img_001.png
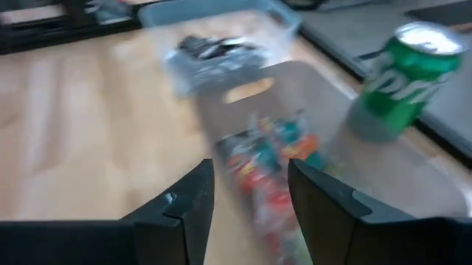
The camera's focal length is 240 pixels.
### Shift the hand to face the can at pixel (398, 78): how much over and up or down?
5.6 inches right, then 0.9 inches up.

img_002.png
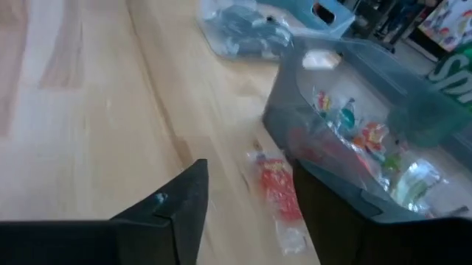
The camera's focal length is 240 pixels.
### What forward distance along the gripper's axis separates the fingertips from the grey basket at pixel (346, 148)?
~1.9 inches.

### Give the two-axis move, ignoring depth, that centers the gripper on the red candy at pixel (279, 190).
1.0 inches right, then 2.1 inches down.

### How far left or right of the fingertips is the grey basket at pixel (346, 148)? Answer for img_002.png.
2.5 inches right.

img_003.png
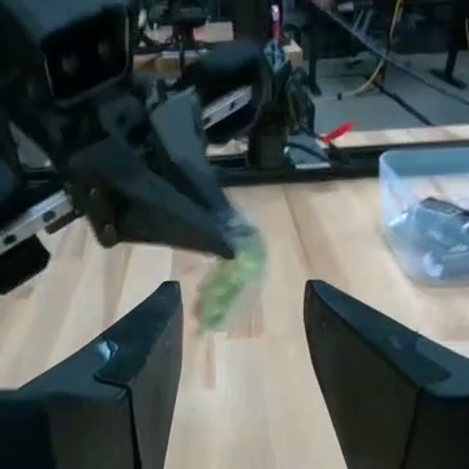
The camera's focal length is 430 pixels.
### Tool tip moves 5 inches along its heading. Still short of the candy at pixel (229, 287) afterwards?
No.

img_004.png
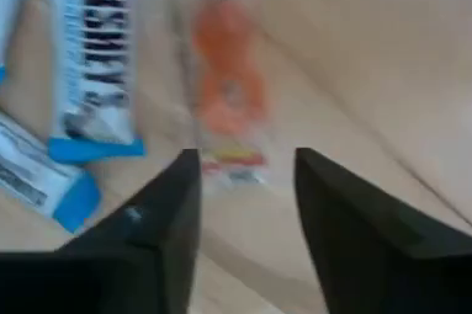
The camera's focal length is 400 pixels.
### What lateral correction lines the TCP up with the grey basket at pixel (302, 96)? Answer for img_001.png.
2.8 inches right.

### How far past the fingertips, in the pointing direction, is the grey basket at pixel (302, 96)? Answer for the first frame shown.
~7.7 inches.

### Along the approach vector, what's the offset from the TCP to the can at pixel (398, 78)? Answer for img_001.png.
~5.2 inches.

